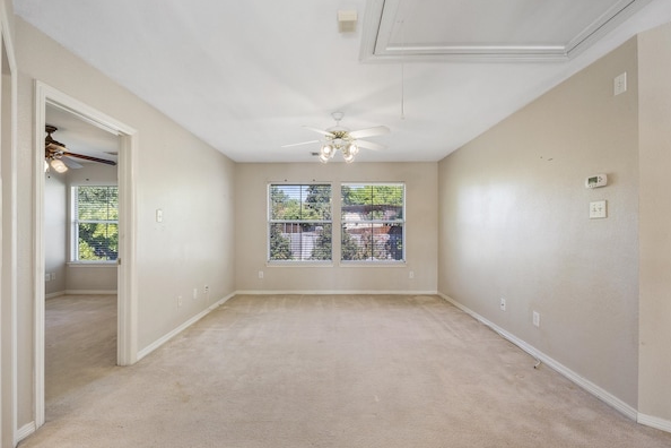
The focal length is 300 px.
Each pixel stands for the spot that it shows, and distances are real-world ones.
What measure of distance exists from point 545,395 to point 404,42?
2630mm

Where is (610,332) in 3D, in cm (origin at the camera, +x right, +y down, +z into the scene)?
(188, 74, 205)

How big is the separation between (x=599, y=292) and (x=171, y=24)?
10.9ft

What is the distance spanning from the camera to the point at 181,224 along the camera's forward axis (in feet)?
11.6

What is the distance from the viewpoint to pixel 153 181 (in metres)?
2.99

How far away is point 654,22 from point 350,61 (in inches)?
71.4

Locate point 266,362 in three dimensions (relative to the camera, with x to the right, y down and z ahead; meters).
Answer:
(-0.62, 1.24, 2.68)

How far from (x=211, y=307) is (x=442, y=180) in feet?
14.1

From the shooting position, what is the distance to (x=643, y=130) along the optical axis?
1.89 m

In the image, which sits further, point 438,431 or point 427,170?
point 427,170

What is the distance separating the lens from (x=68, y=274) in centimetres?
556

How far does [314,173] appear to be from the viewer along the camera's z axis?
5549mm

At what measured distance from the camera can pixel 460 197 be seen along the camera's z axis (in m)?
4.61

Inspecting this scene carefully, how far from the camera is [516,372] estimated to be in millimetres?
2491

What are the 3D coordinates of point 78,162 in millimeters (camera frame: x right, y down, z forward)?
(-4591, -1098, 5423)

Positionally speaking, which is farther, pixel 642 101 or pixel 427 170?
pixel 427 170

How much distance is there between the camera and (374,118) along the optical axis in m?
3.31

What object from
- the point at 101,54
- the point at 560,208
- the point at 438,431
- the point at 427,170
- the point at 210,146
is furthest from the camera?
the point at 427,170

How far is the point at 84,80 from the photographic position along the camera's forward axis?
7.23 feet

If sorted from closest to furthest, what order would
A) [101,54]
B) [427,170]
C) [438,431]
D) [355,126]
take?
[438,431] < [101,54] < [355,126] < [427,170]

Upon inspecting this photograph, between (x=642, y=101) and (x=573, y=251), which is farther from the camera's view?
(x=573, y=251)

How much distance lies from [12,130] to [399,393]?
2.86 m

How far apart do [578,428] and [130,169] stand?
3.80m
